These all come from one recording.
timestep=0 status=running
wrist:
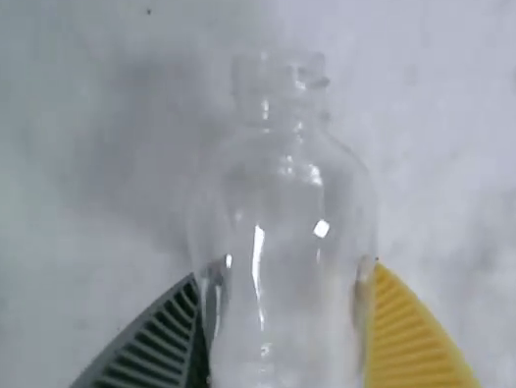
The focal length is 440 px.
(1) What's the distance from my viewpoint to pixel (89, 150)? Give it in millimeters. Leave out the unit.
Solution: 128
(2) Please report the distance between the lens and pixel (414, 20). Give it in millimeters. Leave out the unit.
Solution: 125
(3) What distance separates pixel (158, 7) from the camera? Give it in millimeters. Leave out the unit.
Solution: 122
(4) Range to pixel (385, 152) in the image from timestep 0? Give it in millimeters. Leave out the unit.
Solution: 131
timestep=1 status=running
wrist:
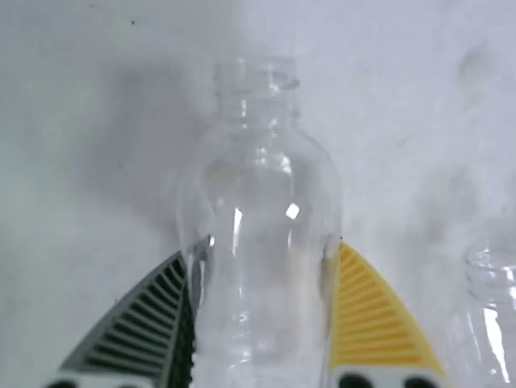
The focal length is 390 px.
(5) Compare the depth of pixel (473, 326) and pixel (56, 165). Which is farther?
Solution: pixel (473, 326)
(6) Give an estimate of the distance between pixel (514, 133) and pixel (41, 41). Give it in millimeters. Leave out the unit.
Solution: 158
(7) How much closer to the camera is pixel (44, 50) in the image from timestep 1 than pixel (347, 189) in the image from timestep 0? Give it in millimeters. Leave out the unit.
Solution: 23
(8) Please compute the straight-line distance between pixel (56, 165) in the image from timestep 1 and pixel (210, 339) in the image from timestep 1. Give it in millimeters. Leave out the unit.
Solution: 76
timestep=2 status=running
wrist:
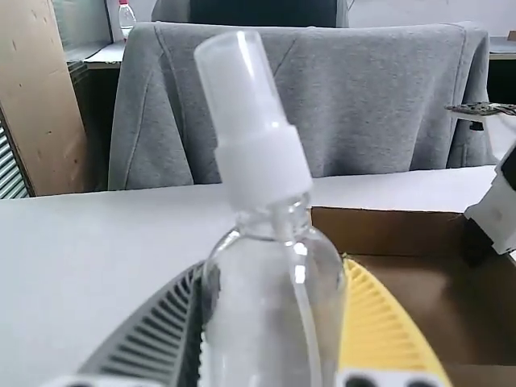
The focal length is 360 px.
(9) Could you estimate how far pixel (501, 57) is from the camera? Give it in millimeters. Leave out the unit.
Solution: 1704
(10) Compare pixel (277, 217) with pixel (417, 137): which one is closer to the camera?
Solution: pixel (277, 217)
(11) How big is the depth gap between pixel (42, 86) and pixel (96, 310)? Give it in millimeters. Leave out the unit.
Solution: 724
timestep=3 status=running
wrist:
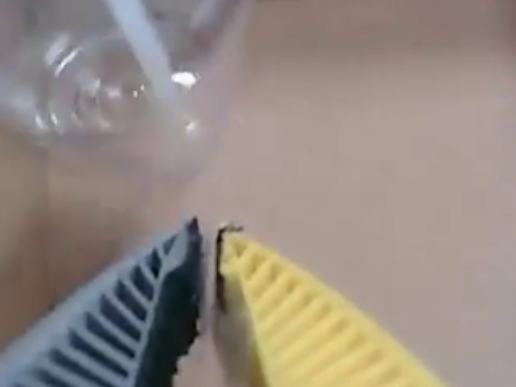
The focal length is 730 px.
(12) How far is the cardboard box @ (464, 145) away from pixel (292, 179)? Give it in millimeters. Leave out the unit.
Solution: 42
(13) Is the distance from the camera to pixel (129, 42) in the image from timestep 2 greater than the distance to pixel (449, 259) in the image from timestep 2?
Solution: Yes.
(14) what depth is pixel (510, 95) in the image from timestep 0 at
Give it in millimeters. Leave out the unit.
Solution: 130
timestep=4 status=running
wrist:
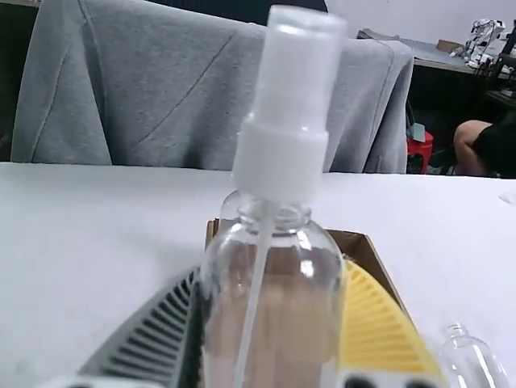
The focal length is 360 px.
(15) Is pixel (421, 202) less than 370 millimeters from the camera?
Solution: No.
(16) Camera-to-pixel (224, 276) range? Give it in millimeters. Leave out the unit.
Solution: 99
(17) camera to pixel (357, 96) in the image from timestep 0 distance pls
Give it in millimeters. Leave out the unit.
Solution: 128
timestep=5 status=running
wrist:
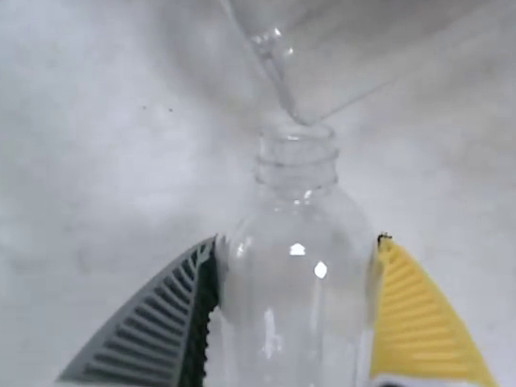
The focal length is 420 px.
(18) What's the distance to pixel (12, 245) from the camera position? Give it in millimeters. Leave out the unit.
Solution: 162
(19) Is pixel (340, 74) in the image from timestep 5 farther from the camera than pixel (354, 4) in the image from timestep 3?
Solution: No.
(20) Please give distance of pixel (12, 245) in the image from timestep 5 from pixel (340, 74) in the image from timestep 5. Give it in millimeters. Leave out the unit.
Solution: 134
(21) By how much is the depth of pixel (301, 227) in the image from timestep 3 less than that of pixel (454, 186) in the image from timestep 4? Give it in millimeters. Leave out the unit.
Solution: 450
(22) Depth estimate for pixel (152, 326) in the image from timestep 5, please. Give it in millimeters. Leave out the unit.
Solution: 94
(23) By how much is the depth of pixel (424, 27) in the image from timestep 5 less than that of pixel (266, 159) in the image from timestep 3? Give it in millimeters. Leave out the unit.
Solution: 54
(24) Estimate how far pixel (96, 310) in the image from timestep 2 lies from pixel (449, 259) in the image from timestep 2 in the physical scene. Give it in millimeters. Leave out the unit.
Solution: 311
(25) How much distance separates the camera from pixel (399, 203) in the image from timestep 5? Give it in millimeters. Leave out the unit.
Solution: 134
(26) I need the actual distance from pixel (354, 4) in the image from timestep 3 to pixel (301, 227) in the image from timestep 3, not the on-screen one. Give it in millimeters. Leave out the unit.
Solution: 57
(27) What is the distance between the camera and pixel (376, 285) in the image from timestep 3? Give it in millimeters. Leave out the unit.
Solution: 167
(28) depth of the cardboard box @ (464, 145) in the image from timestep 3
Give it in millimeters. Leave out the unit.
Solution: 173
